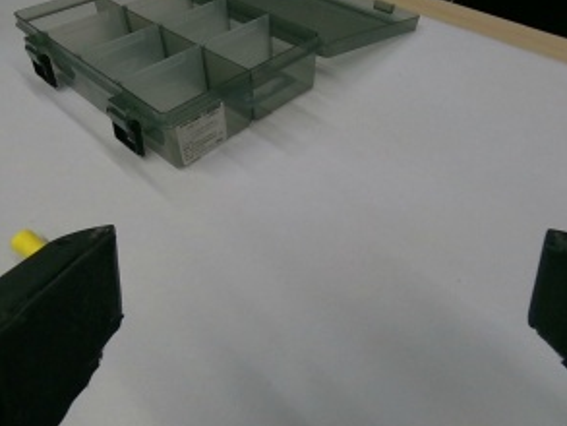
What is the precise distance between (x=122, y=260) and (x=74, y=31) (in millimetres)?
195

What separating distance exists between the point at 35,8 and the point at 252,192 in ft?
0.792

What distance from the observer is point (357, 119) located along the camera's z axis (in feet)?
0.930

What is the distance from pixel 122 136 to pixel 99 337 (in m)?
0.209

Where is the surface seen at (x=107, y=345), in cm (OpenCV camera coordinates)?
(-7.6, 5.7, 18.0)

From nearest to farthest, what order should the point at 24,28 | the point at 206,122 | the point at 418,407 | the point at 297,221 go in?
the point at 418,407 < the point at 297,221 < the point at 206,122 < the point at 24,28

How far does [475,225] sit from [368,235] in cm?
5.6

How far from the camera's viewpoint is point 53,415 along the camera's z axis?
0.066m

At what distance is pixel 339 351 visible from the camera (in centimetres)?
17.7

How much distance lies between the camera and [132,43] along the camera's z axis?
289mm

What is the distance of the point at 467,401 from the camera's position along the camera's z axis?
0.162 m

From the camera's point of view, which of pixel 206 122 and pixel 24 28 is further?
pixel 24 28

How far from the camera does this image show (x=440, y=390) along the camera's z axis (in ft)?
0.542

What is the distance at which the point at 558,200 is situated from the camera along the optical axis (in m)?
0.229

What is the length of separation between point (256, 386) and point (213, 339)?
2.7cm

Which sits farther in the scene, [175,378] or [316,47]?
[316,47]

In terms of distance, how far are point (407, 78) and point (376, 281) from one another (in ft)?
0.604

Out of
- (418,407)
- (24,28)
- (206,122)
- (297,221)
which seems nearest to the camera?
(418,407)

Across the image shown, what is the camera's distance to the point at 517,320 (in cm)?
18.3

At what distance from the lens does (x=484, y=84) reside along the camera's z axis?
30.5 centimetres

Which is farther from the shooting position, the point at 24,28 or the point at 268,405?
the point at 24,28

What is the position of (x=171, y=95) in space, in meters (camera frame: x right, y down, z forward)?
(-0.074, -0.077, 0.276)

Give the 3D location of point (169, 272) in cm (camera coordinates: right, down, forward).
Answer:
(-5.6, 2.9, 20.5)
